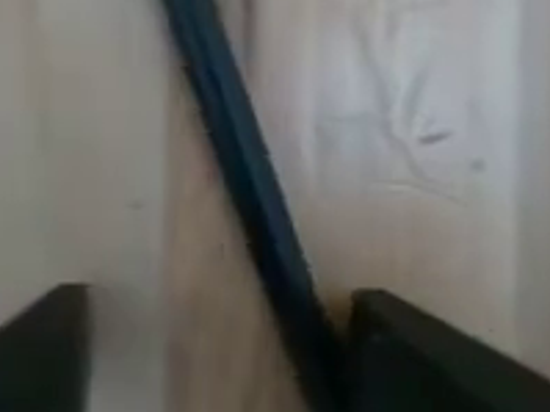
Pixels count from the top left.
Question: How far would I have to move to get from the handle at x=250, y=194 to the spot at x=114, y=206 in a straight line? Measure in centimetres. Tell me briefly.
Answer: My estimate is 1.6 cm.

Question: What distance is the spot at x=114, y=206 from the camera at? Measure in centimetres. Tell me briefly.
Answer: Looks like 10.7 cm.

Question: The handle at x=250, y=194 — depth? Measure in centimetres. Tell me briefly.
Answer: The depth is 10.8 cm.

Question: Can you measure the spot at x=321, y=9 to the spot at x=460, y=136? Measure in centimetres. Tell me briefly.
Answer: Estimated: 2.3 cm.

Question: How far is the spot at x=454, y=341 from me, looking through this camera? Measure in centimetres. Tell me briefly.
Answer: The camera is 9.3 cm from the spot at x=454, y=341.

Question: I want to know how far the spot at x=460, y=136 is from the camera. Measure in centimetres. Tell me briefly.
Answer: Around 11.3 cm.

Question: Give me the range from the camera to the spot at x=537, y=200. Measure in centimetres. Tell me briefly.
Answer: 11.5 cm, roughly.

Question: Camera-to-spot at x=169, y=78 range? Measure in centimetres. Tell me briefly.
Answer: It's about 10.7 cm away.

